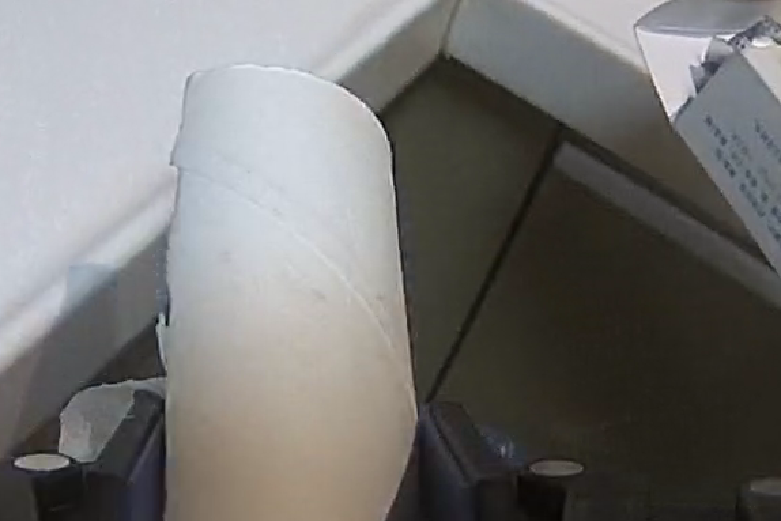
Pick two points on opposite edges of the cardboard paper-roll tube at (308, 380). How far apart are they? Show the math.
True size ≈ 3.5 cm
Opposite edges: (166, 378), (413, 382)
Apparent size = √((413 − 166)² + (382 − 378)²) = 247 px
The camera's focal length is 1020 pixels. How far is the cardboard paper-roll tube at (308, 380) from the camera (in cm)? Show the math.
Depth = focal length × true size ÷ apparent size = 1020 × 3.5 ÷ 247 = 14.5 cm
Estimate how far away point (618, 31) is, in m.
0.33
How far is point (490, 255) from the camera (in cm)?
43.1
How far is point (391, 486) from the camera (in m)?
0.13
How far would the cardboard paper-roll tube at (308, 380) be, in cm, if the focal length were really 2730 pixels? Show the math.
Depth = focal length × true size ÷ apparent size = 2730 × 3.5 ÷ 247 = 38.7 cm
